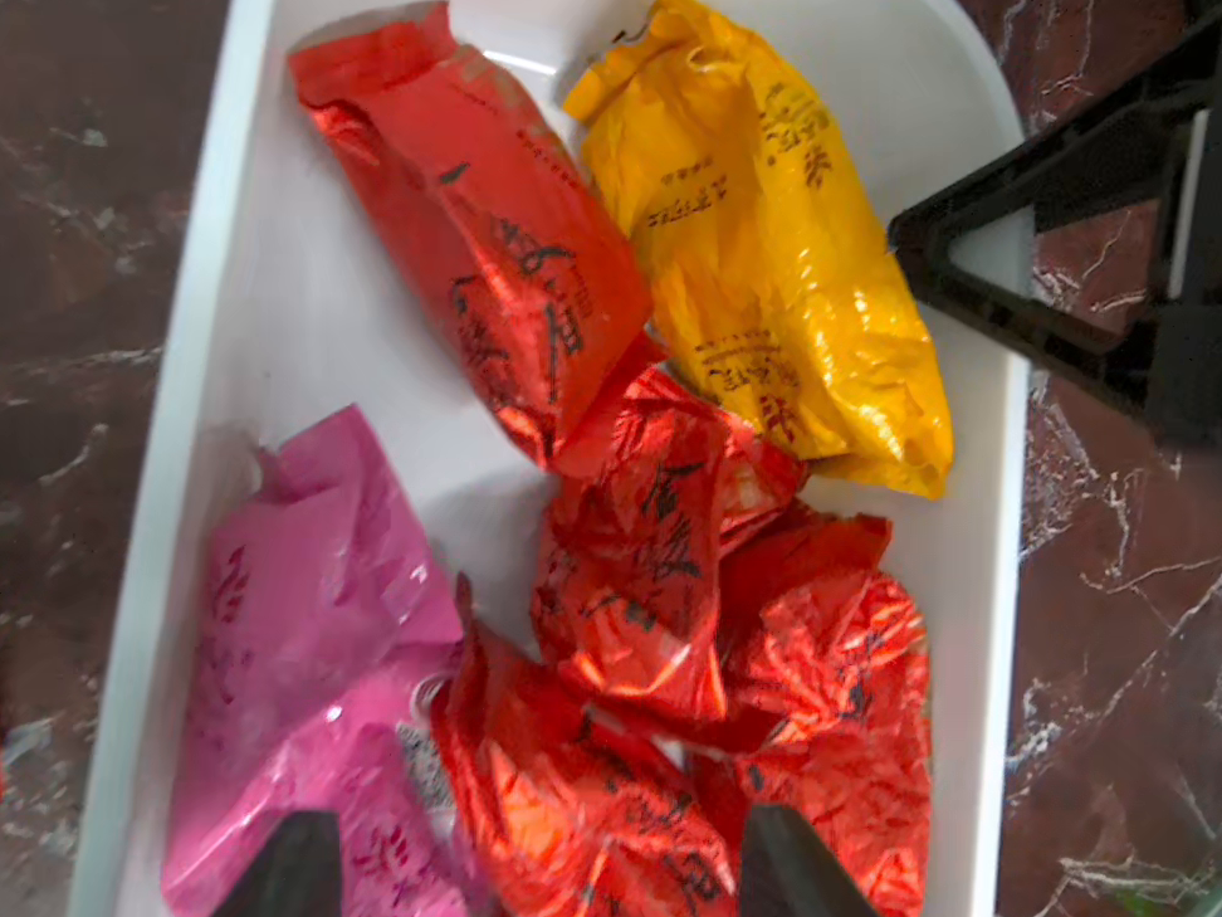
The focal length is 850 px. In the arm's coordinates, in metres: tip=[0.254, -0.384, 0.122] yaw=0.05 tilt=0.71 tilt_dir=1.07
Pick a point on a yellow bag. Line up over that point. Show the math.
Yellow bag: at (712, 150)
Where the gripper would land: (403, 712)
Gap right in the image ≈ 0.065 m
Gap up in the image ≈ 0.103 m
Image right, in the arm's axes = (cos(yaw), sin(yaw)) = (cos(0.05), sin(0.05)) = (0.999, 0.050)
Image up, in the arm's axes = (-sin(yaw), cos(yaw)) = (-0.050, 0.999)
Move = gap right · image right + gap up · image up = 0.065 · (0.999, 0.050) + 0.103 · (-0.050, 0.999) = (0.060, 0.106) m
New position = tip + move = (0.254, -0.384) + (0.060, 0.106) = (0.314, -0.278) m
Length of the move = √(0.060² + 0.106²) = 0.122 m
Lined up before moving (within 0.02 m)? 0.122 ≥ 0.02, so no
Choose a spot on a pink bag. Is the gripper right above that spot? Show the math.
Pink bag: at (335, 627)
Where the gripper would land: (403, 712)
Gap right in the image ≈ -0.013 m
Gap up in the image ≈ 0.015 m
Image right, in the arm's axes = (cos(yaw), sin(yaw)) = (cos(0.05), sin(0.05)) = (0.999, 0.050)
Image up, in the arm's axes = (-sin(yaw), cos(yaw)) = (-0.050, 0.999)
Move = gap right · image right + gap up · image up = -0.013 · (0.999, 0.050) + 0.015 · (-0.050, 0.999) = (-0.014, 0.014) m
New position = tip + move = (0.254, -0.384) + (-0.014, 0.014) = (0.240, -0.370) m
Length of the move = √((-0.014)² + 0.014²) = 0.01980 m
Lined up (within 0.02 m)? 0.01980 < 0.02, so yes
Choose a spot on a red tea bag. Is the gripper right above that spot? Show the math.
Red tea bag: at (645, 527)
Where the gripper would land: (403, 712)
Gap right in the image ≈ 0.050 m
Gap up in the image ≈ 0.028 m
Image right, in the arm's axes = (cos(yaw), sin(yaw)) = (cos(0.05), sin(0.05)) = (0.999, 0.050)
Image up, in the arm's axes = (-sin(yaw), cos(yaw)) = (-0.050, 0.999)
Move = gap right · image right + gap up · image up = 0.050 · (0.999, 0.050) + 0.028 · (-0.050, 0.999) = (0.049, 0.030) m
New position = tip + move = (0.254, -0.384) + (0.049, 0.030) = (0.303, -0.354) m
Length of the move = √(0.049² + 0.030²) = 0.057 m
Lined up (within 0.02 m)? 0.057 ≥ 0.02, so no
